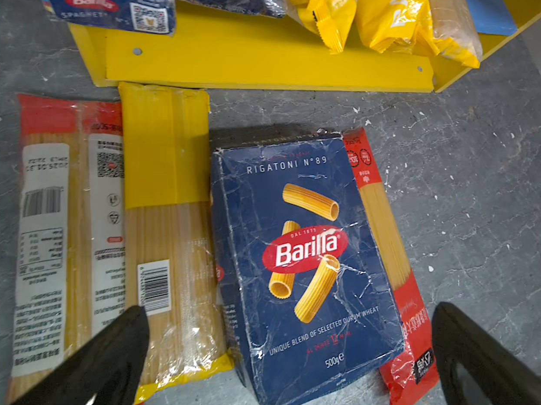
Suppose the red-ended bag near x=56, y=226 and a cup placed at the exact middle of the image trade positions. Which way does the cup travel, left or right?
Left
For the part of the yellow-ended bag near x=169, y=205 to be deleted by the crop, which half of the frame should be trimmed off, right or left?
Left
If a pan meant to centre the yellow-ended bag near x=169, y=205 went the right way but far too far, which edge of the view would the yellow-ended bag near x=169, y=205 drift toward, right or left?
Right
